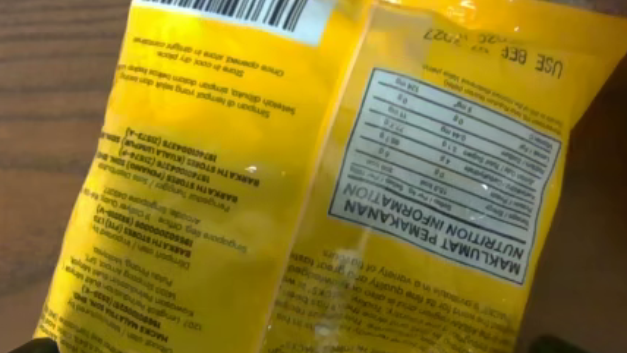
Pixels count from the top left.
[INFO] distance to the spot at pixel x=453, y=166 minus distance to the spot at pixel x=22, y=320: -34 millimeters
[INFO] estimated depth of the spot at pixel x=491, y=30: 97 millimeters
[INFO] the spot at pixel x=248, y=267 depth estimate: 83 millimeters
